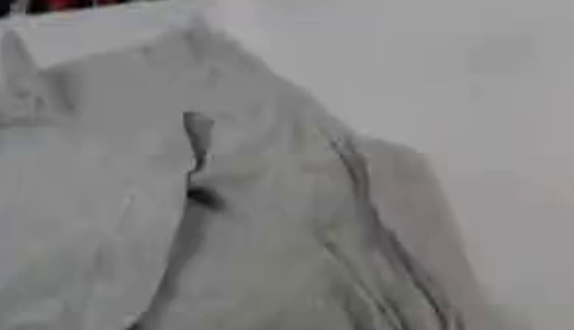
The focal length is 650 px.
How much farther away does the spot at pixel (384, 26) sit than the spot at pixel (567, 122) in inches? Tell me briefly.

Roughly 6.9 in.

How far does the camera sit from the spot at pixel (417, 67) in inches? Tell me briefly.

Roughly 19.0 in from the viewpoint.

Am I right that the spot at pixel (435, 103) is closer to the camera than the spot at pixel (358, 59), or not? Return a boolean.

true

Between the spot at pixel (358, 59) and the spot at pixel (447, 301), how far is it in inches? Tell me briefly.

Around 11.0 in, point to point.

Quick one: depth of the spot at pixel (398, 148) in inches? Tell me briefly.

About 14.8 in.

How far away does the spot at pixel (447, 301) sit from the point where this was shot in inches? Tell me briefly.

The camera is 10.2 in from the spot at pixel (447, 301).

